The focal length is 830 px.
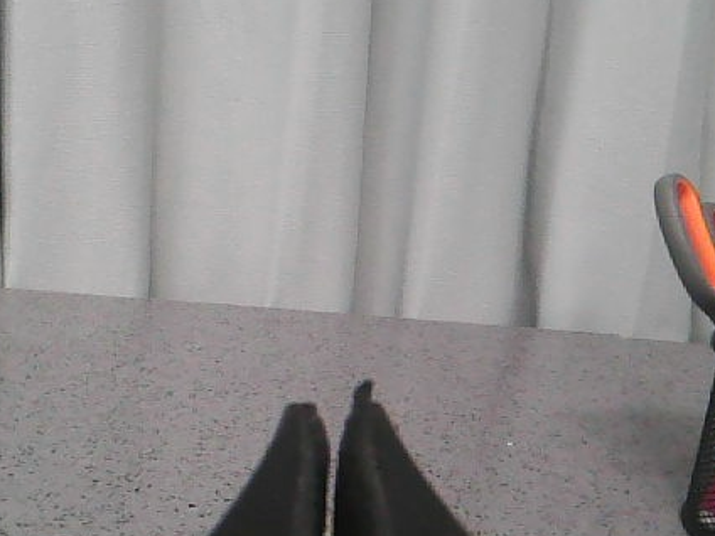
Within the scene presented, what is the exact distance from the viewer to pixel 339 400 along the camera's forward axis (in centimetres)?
50.9

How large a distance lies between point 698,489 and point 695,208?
137 millimetres

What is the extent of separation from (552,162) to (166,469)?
40.3 cm

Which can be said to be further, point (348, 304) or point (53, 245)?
point (348, 304)

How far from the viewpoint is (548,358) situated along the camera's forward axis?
62.8 cm

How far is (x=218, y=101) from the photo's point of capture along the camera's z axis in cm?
63.0

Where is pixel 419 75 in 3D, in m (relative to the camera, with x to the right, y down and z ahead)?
(0.047, -0.146, 0.624)

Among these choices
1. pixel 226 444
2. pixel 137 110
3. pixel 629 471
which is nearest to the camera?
pixel 226 444

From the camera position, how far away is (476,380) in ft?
1.864

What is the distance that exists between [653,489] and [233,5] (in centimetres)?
42.8

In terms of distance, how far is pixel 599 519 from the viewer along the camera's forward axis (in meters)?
0.421

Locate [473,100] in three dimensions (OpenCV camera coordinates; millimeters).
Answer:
(86, -125, 615)

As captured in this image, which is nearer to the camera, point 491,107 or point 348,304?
point 491,107

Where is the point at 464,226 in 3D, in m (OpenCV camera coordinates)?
(0.084, -0.033, 0.652)

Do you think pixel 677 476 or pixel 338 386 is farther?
pixel 338 386

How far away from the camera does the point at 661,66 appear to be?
62.2 cm

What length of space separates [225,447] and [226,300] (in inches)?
9.57

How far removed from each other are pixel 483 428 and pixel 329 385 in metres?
0.098

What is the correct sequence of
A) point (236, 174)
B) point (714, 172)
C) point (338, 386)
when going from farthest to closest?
1. point (714, 172)
2. point (236, 174)
3. point (338, 386)

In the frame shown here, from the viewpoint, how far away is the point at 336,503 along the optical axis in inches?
4.14

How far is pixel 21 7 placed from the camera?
558mm

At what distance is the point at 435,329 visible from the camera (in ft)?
2.136

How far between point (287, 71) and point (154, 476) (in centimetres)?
31.3
